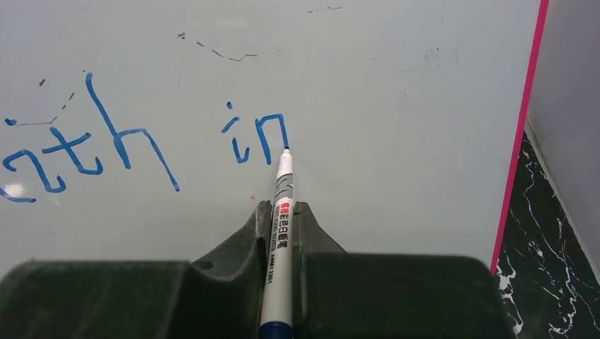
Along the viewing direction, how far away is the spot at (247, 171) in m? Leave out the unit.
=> 0.194
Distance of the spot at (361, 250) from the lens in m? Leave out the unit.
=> 0.233
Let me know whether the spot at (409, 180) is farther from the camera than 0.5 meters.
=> nope
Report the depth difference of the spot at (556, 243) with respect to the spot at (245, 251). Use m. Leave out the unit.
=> 0.269
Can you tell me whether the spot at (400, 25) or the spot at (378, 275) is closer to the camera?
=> spot at (378, 275)
